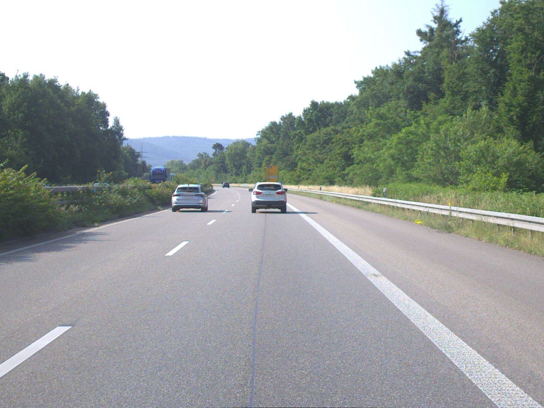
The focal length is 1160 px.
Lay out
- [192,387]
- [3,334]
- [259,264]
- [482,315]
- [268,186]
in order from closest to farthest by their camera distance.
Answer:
[192,387] < [3,334] < [482,315] < [259,264] < [268,186]

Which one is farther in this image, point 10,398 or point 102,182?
point 102,182

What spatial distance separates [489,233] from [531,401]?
23.2 metres

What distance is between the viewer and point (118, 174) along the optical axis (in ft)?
174

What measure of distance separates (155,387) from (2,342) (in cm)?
300

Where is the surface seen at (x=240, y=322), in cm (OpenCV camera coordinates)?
(-34, 128, 1262)

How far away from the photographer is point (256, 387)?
8.77 metres

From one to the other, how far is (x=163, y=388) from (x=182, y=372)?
0.74m

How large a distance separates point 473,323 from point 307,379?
161 inches

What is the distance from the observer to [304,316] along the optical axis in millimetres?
13393

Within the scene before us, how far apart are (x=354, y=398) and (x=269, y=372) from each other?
3.92ft

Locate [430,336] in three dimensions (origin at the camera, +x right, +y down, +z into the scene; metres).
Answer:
(1.59, 1.32, 11.64)

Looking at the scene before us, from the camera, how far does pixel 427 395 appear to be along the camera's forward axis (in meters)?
8.37

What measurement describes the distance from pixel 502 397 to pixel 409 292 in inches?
305

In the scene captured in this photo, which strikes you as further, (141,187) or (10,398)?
(141,187)

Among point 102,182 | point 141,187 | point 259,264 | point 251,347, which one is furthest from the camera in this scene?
point 141,187

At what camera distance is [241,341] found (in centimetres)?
1122

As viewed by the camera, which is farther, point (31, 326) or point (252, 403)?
point (31, 326)

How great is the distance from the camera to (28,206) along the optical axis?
29.3 metres

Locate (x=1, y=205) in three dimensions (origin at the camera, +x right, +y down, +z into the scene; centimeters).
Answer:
(-622, 4, 2690)

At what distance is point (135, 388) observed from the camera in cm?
873

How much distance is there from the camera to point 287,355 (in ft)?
33.7

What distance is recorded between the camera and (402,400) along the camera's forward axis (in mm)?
8169
